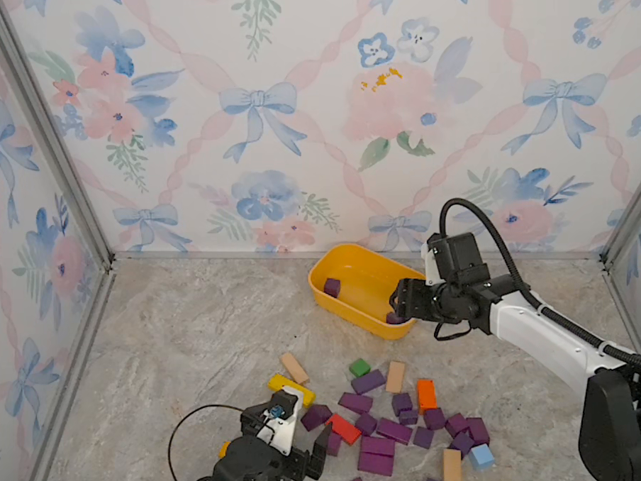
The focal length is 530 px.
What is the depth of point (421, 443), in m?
0.942
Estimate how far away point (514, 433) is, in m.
0.959
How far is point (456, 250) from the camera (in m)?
0.759
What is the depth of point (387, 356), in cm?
106.3
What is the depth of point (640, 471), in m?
0.532
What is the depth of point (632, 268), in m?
1.199
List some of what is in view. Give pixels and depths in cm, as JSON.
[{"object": "orange brick", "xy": [427, 391], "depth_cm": 99.5}, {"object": "natural wood brick", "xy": [296, 372], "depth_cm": 102.5}, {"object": "natural wood brick", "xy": [395, 377], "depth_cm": 102.4}, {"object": "purple brick centre slanted", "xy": [388, 429], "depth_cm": 95.6}, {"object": "natural wood brick", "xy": [453, 459], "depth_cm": 90.4}, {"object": "purple large block", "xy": [378, 455], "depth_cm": 91.5}]
